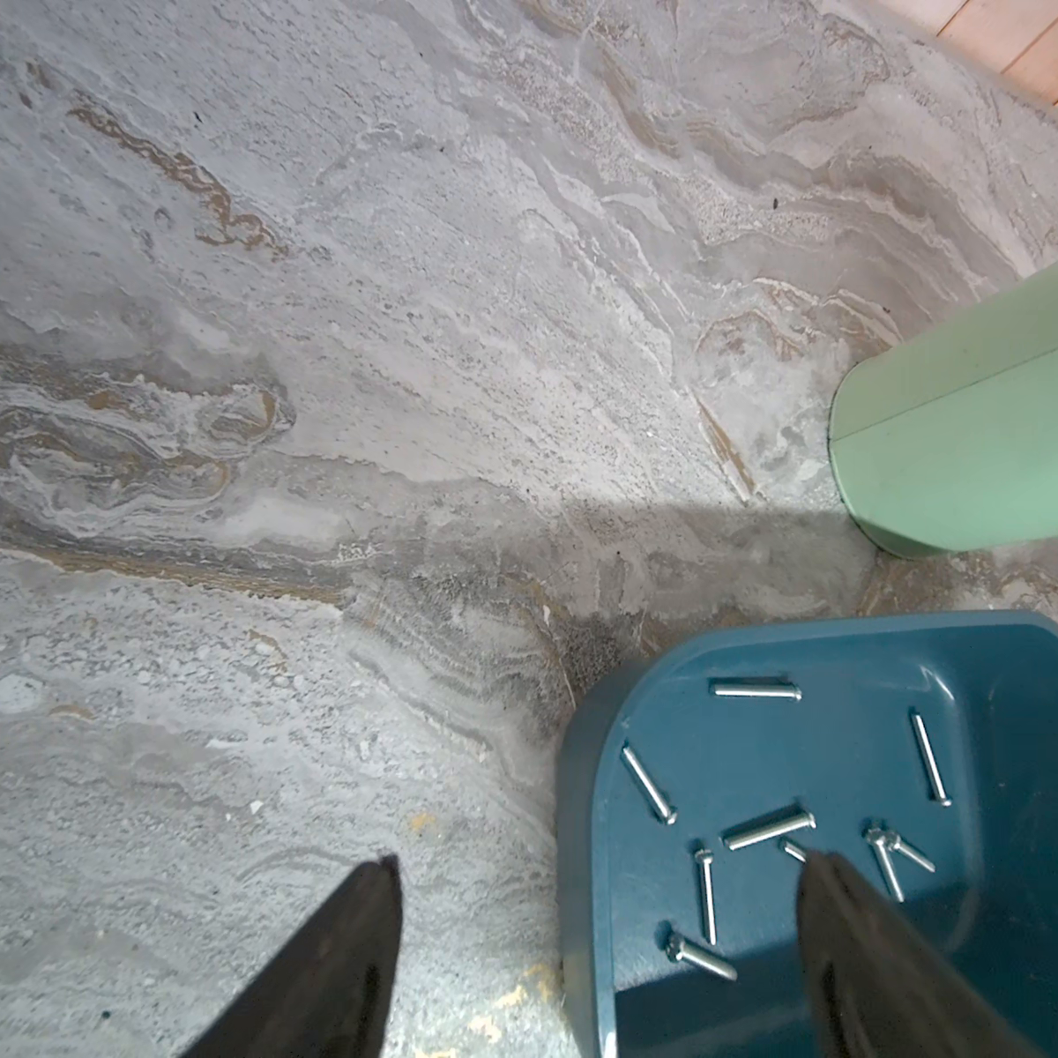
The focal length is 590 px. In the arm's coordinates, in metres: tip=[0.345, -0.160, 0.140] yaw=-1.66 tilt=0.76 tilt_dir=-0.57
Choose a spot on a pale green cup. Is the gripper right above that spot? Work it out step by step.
Pale green cup: pixel (1049, 413)
Going straight down, the gripper lands at: (455, 760)
Error right in the image ≈ 0.180 m
Error up in the image ≈ 0.110 m
Image right, in the arm's axes = (cos(yaw), sin(yaw)) = (cos(-1.66), sin(-1.66)) = (-0.089, -0.996)
Image up, in the arm's axes = (-sin(yaw), cos(yaw)) = (0.996, -0.089)
Move = error right * image right + error up * image up = 0.180 * (-0.089, -0.996) + 0.110 * (0.996, -0.089) = (0.094, -0.189) m
Goal = tip + move = (0.345, -0.160) + (0.094, -0.189) = (0.439, -0.349) m
Length of the move = sqrt(0.094^2 + (-0.189)^2) = 0.211 m
Lined up (within 0.02 m)? 0.211 >= 0.02, so no
